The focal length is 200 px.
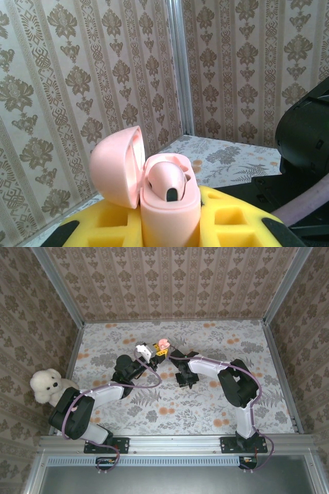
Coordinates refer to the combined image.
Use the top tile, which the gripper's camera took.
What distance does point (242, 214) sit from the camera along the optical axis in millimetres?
64

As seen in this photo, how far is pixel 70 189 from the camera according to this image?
0.513 m

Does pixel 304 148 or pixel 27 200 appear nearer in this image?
pixel 304 148

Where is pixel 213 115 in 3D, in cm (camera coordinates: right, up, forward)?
(18.9, 3.1, 80.9)

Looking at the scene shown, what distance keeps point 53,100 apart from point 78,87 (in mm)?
71

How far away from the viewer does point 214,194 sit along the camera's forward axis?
0.076 metres

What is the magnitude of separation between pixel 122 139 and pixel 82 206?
0.536m

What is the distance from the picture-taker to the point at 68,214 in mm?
489

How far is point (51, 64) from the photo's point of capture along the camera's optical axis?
17.74 inches

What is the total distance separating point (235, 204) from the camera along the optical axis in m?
0.068

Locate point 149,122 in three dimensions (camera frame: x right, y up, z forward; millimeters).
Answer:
(-61, 6, 720)

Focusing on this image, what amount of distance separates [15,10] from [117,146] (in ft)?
1.593

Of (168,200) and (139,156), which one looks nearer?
(168,200)

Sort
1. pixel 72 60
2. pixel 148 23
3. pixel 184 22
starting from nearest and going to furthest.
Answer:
pixel 72 60, pixel 148 23, pixel 184 22

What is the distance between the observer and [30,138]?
0.432m

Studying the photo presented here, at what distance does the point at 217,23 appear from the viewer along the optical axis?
0.674 metres

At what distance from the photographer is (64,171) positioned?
0.497 m

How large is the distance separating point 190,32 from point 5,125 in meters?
0.642

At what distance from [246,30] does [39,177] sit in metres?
0.707

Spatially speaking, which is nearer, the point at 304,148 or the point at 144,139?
the point at 304,148

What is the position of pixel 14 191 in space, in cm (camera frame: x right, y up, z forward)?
(-32.1, -14.3, 41.8)

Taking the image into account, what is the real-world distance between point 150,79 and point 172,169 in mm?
665

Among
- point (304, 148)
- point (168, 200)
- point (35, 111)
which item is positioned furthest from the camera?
point (35, 111)
